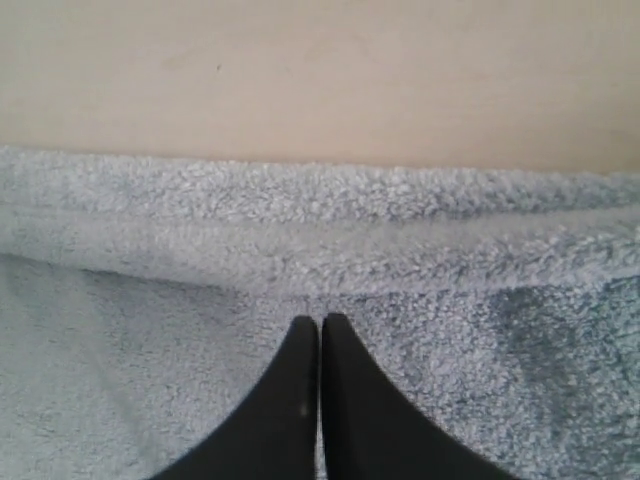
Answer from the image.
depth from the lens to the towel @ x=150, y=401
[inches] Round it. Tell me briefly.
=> About 8 inches from the camera.
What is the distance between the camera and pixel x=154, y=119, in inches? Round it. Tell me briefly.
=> Around 8 inches.
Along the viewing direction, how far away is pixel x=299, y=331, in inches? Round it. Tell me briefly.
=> It's roughly 4 inches from the lens.
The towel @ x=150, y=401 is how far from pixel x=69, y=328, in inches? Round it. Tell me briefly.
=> It's about 2 inches.
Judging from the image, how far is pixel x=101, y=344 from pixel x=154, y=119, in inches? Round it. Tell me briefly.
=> approx 4 inches
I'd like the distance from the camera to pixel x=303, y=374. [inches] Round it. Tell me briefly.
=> Looks like 4 inches.
